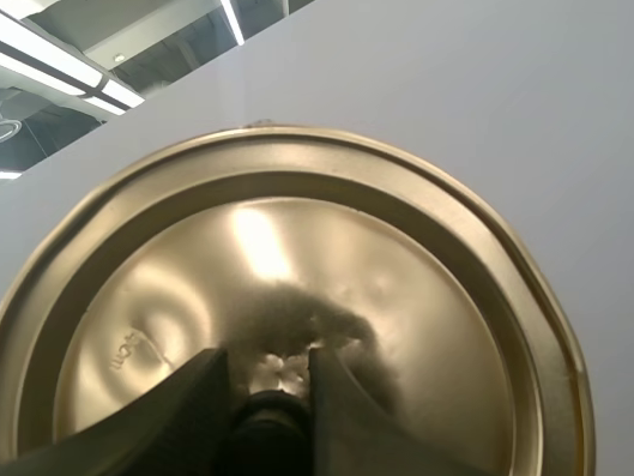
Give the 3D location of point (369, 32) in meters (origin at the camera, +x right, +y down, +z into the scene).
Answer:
(0.042, -0.163, 0.373)

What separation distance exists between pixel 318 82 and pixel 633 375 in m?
0.309

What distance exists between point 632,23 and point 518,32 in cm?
8.5

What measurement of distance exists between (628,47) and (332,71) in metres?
0.225

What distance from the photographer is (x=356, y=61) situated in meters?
0.369

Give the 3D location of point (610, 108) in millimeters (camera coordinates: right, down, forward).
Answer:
(218, -96, 345)

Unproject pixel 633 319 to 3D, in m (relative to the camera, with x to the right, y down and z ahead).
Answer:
(0.220, 0.057, 0.318)

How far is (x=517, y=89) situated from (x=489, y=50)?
38mm

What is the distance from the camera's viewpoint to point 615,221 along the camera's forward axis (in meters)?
0.329

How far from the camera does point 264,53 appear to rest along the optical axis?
377 millimetres

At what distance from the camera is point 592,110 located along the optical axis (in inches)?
13.61

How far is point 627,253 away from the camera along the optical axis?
324 mm

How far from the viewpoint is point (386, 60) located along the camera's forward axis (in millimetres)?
367

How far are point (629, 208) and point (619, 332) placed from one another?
8.9 centimetres

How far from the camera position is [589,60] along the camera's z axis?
35.4 cm

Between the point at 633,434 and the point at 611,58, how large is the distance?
0.272 metres

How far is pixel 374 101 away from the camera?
36.1cm

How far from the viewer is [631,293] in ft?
1.052
